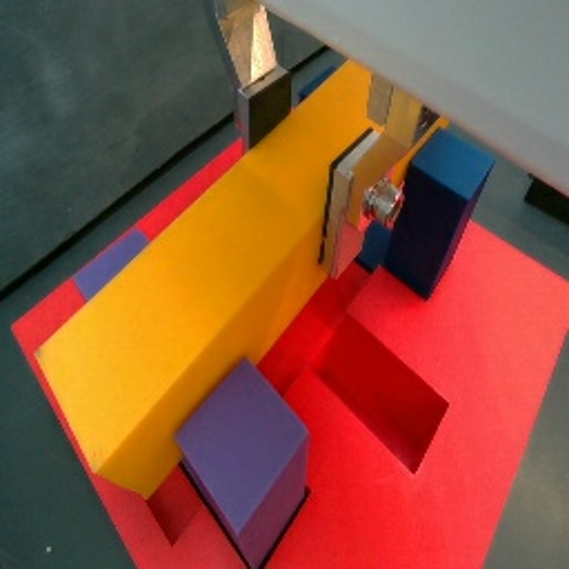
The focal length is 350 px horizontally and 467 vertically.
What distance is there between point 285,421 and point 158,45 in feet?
1.07

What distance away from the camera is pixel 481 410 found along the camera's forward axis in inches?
6.44

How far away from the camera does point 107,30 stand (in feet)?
1.01

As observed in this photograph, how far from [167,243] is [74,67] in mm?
262

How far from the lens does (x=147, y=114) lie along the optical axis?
327 millimetres

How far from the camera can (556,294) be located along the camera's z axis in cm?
19.3

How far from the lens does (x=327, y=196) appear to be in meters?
0.12

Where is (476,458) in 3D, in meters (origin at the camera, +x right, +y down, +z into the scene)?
(0.088, 0.057, 0.153)

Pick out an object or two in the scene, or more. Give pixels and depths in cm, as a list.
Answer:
- bar [201, 312]: 10.4 cm

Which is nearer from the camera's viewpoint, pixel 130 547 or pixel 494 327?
pixel 130 547

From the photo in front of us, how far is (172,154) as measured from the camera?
13.39 inches

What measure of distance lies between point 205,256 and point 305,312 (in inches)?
4.04

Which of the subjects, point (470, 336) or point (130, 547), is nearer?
point (130, 547)

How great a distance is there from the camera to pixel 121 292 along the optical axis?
106 mm

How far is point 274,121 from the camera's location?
137 millimetres

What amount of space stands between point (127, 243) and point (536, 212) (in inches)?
13.00

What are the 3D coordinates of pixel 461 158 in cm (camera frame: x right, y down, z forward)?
(8.7, -4.6, 16.4)

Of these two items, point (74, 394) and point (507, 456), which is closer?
point (74, 394)
